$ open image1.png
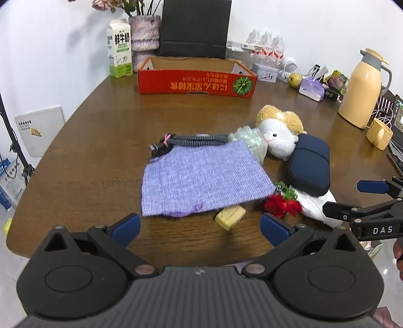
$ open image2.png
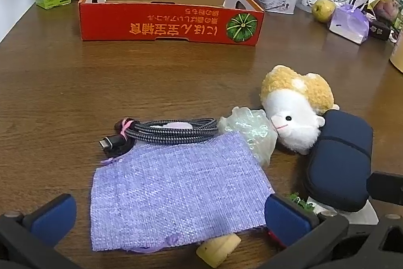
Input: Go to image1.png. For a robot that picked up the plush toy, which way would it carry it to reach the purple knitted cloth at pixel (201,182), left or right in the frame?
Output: left
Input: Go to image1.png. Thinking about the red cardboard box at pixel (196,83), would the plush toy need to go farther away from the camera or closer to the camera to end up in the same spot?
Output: farther
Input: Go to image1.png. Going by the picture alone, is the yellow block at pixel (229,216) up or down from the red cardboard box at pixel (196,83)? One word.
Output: down
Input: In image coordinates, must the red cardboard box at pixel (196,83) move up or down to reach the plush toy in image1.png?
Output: down
